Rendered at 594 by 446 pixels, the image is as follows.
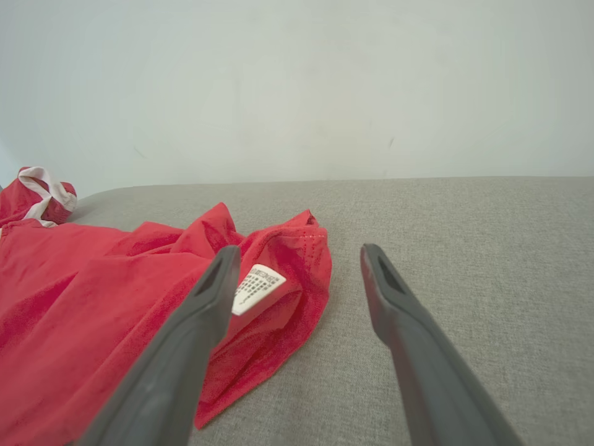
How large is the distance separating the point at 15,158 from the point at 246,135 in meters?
0.85

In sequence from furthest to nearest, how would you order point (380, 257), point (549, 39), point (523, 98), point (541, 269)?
point (523, 98) > point (549, 39) > point (541, 269) > point (380, 257)

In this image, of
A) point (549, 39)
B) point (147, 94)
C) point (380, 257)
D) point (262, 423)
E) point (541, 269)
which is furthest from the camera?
point (147, 94)

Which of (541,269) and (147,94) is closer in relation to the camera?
(541,269)

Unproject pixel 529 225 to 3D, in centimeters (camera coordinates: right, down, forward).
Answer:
(19.3, 0.1, 23.8)

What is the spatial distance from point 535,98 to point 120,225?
0.59 m

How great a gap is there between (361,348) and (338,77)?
456mm

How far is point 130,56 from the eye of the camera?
2.082 feet

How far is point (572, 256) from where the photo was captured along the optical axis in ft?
0.65

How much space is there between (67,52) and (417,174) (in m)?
0.79

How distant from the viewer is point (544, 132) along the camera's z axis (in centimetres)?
42.8

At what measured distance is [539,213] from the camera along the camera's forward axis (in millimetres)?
250

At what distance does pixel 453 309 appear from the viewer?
18.1cm

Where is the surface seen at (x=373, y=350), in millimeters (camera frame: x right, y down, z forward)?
(45, 75, 170)

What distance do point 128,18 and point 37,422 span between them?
0.68 meters

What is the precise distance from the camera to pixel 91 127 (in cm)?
77.3

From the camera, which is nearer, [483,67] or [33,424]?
[33,424]

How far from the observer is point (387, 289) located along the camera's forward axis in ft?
0.28

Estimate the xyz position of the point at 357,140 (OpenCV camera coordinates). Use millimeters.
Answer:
(109, -146, 541)

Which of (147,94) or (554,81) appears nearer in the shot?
(554,81)

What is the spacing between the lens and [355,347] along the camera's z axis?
0.17 meters

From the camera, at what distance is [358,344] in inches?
6.94

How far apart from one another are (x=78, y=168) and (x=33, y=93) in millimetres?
201
